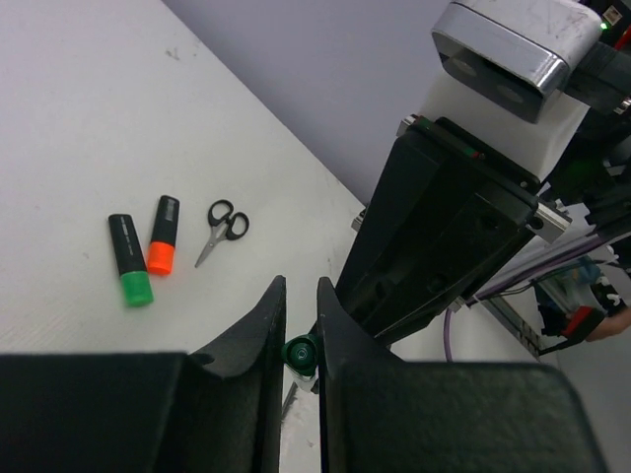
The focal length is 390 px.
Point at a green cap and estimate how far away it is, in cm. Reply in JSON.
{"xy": [136, 288], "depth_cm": 38.2}
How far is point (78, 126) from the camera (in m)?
0.448
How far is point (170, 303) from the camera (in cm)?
41.5
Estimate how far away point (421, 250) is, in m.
0.157
